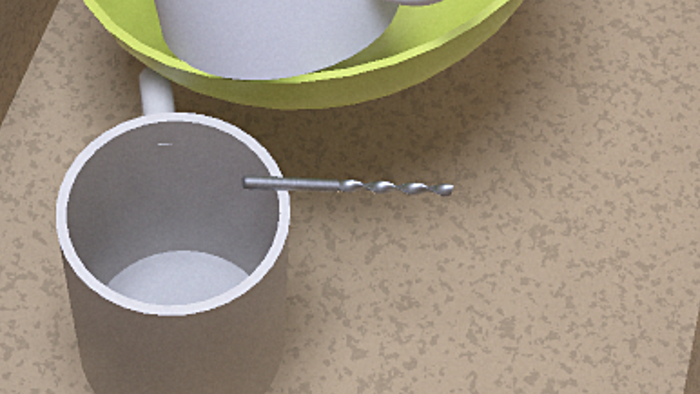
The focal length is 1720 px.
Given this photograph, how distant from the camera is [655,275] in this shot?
1.923 ft

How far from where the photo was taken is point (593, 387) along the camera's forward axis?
1.849ft

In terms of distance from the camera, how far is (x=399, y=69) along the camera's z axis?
495mm

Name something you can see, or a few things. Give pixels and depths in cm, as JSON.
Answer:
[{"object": "mug", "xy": [175, 247], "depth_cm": 57.4}]

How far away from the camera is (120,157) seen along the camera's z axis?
0.515m
